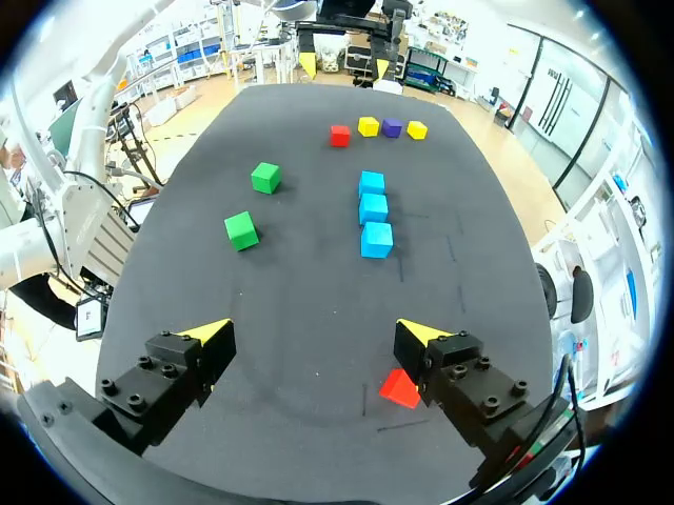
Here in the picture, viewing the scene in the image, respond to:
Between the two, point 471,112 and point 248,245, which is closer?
point 248,245

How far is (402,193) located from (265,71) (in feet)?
12.63

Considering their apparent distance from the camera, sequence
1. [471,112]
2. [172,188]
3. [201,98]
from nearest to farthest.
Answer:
1. [172,188]
2. [201,98]
3. [471,112]

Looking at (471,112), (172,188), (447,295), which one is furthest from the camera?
(471,112)

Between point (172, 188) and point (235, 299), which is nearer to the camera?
point (235, 299)

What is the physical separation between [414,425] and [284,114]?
0.59m

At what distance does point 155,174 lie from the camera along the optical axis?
118.2 cm

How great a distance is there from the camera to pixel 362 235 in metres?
0.26

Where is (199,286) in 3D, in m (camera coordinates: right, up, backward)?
(-0.142, -0.048, -0.228)

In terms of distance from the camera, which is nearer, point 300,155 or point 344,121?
point 300,155

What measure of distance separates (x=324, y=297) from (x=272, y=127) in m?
0.36

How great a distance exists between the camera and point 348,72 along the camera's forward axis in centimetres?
289.2

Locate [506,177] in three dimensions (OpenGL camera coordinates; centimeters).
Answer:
(199.2, 74.1, -171.7)

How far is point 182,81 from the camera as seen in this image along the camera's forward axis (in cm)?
279.7

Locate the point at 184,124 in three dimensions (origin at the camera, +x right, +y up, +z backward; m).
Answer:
(-1.551, 1.366, -1.886)

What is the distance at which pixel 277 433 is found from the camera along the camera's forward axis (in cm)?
15.2

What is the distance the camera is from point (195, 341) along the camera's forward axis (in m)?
0.07

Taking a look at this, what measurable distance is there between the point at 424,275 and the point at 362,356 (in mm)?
123

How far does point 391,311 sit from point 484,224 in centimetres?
23.8

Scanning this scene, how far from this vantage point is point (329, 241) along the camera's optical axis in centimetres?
26.8

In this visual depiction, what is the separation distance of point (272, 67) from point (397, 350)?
4.18 m

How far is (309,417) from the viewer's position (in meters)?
0.17

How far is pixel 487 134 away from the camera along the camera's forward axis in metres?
2.24
